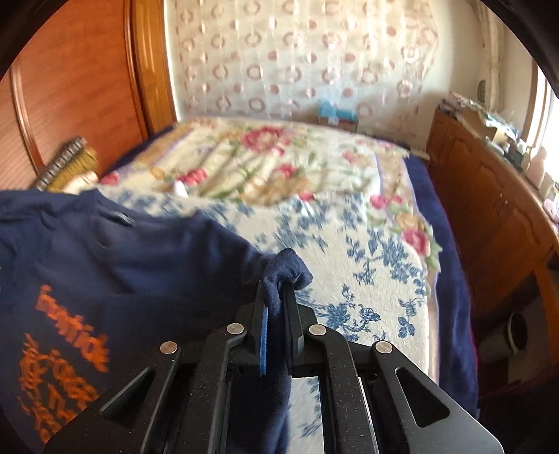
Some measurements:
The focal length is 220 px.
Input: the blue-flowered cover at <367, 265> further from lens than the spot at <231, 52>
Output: No
